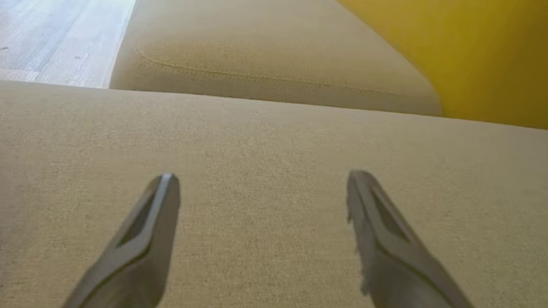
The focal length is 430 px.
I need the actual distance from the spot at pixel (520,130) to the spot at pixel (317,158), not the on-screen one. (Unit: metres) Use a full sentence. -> A straight line from the spot at pixel (520,130) to the spot at pixel (317,158) would be 0.356 m long.
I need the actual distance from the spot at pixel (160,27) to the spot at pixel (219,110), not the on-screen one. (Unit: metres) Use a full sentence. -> A straight line from the spot at pixel (160,27) to the spot at pixel (219,110) would be 0.344 m long.
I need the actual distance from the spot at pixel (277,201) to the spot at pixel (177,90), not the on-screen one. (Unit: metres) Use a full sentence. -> A straight line from the spot at pixel (277,201) to the spot at pixel (177,90) would be 0.372 m long.
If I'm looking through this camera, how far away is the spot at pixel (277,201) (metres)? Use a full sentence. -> The distance between the lens and the spot at pixel (277,201) is 0.316 m.
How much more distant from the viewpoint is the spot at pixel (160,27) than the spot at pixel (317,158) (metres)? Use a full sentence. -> The camera's distance to the spot at pixel (160,27) is greater than its distance to the spot at pixel (317,158) by 0.330 m.
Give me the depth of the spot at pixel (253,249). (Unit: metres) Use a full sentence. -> The camera is separated from the spot at pixel (253,249) by 0.272 m.
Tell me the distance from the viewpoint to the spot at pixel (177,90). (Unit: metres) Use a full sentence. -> Seen from the camera, the spot at pixel (177,90) lies at a depth of 0.632 m.
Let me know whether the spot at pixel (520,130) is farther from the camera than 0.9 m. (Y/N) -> N
